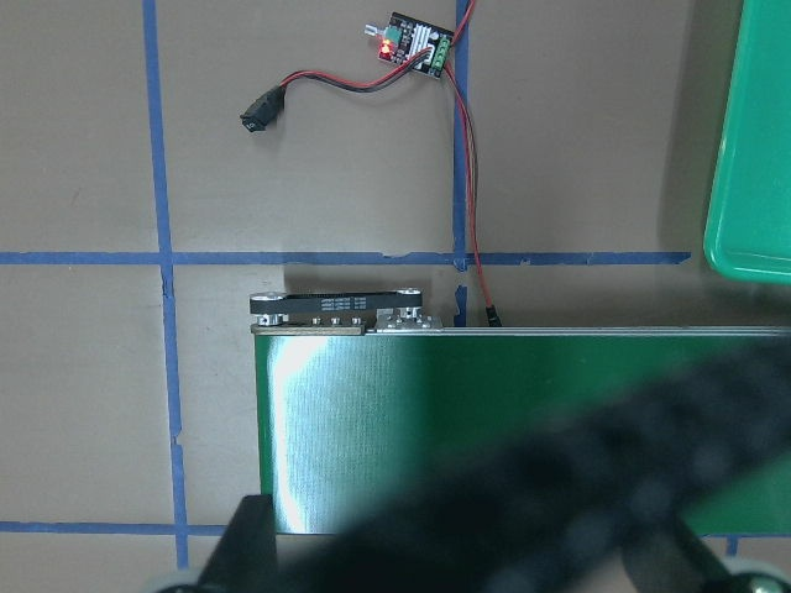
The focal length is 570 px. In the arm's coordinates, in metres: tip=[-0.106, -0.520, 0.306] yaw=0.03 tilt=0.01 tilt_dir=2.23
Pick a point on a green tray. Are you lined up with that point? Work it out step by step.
Green tray: pixel (748, 229)
Where the gripper would land: (421, 344)
Error right in the image: about 0.262 m
Error up in the image: about 0.076 m
Image right, in the arm's axes = (cos(yaw), sin(yaw)) = (cos(0.03), sin(0.03)) = (1.000, 0.030)
Image up, in the arm's axes = (-sin(yaw), cos(yaw)) = (-0.030, 1.000)
Move = error right * image right + error up * image up = 0.262 * (1.000, 0.030) + 0.076 * (-0.030, 1.000) = (0.260, 0.084) m
New position = tip + move = (-0.106, -0.520) + (0.260, 0.084) = (0.154, -0.436) m
Distance to move = sqrt(0.260^2 + 0.084^2) = 0.273 m
Lined up (within 0.02 m)? 0.273 >= 0.02, so no
